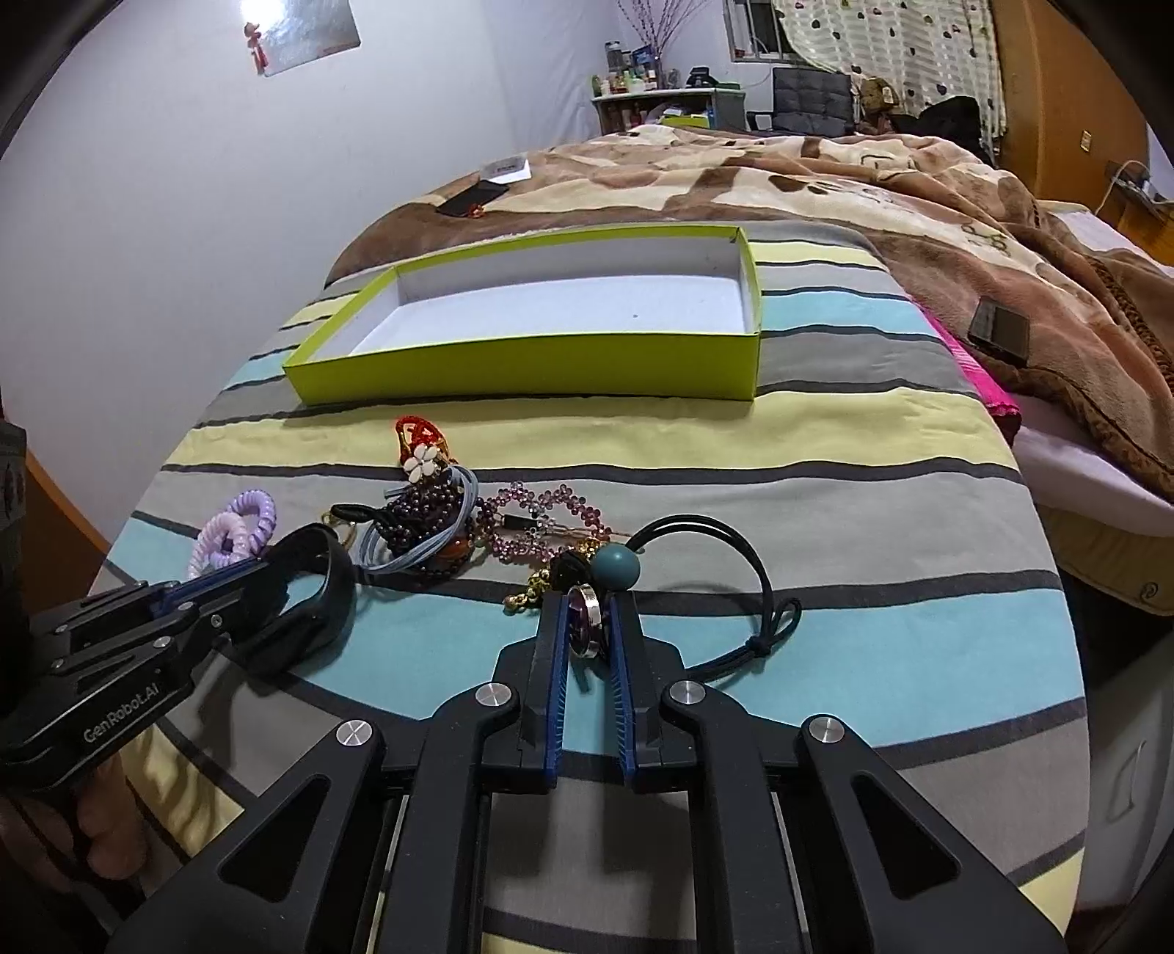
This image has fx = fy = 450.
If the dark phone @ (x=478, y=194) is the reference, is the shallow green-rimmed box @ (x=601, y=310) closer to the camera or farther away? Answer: closer
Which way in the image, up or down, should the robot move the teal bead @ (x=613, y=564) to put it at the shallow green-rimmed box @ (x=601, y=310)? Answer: up
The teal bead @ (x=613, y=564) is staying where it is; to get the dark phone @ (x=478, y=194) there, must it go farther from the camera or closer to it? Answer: closer
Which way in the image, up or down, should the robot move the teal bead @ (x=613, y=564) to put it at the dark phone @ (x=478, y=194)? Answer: up
